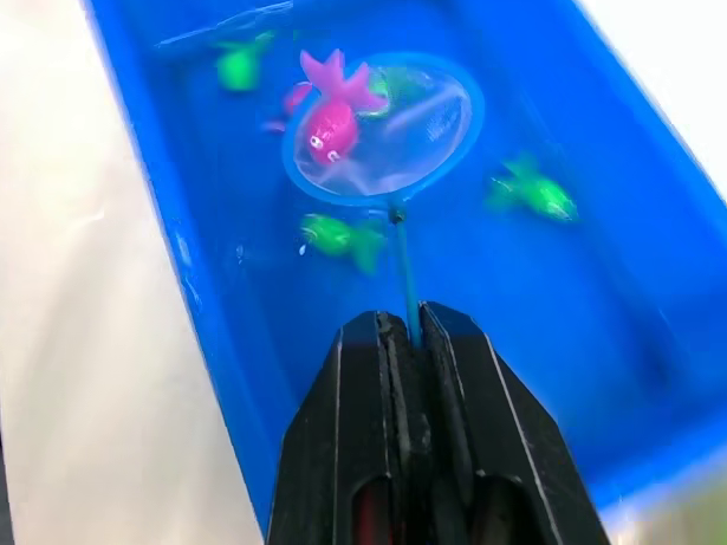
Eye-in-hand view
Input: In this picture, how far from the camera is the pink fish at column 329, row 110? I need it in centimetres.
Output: 18.8 centimetres, roughly.
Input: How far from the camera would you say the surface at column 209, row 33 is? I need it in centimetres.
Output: The depth is 24.4 centimetres.
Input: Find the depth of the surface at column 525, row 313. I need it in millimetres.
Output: Looks like 198 millimetres.
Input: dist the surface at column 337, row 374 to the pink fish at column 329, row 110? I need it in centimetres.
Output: My estimate is 14.5 centimetres.
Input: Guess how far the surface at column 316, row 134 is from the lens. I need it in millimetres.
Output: The depth is 183 millimetres.
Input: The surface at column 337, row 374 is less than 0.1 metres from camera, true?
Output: yes
